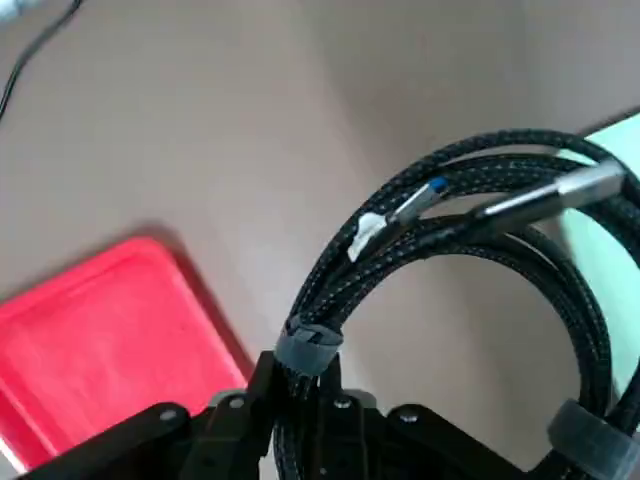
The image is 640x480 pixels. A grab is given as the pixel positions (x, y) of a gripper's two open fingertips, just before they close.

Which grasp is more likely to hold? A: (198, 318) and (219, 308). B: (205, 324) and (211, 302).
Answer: A

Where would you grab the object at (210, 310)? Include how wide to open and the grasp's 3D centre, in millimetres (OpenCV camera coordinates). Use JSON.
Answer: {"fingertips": [[197, 332], [232, 314]], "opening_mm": 51, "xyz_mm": [-127, 93, 460]}

